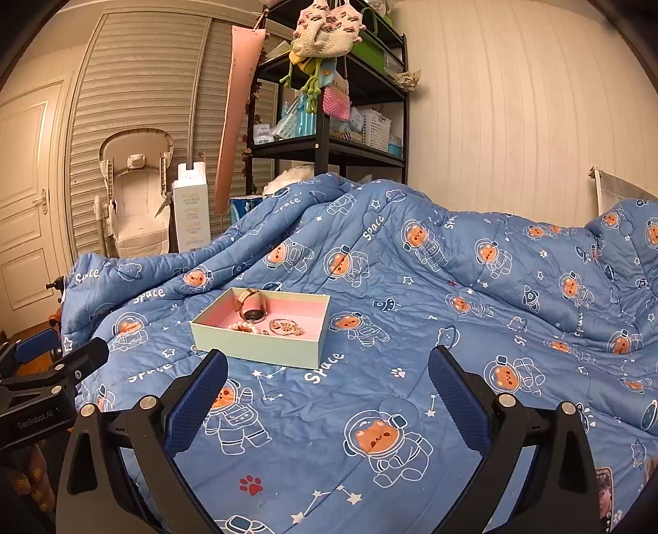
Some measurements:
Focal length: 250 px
Pixel column 139, row 186 sits 43.9 in from the camera.
The distance from the camera to pixel column 131, row 145 minus the distance to pixel column 259, row 395 comes out to 26.7 in.
Pixel column 307, row 150 lies at roughly 36.3 in from the camera.
The range from the camera to pixel column 374, row 343 is 15.4 in.
